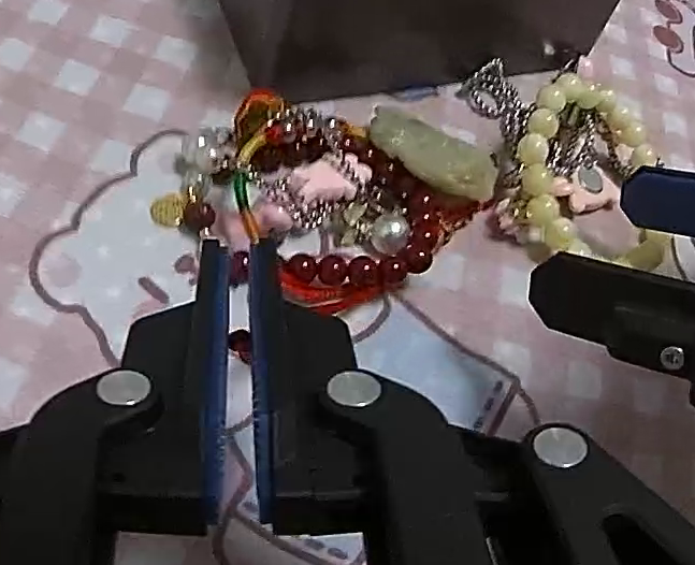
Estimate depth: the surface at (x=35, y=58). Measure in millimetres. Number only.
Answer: 184
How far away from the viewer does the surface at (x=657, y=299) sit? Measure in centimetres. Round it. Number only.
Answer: 13
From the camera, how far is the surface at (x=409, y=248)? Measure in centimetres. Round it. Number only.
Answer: 18
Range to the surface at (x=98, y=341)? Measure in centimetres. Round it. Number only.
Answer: 15
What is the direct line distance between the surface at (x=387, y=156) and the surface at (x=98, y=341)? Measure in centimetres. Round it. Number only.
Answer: 9
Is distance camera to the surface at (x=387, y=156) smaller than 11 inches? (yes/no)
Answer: Yes
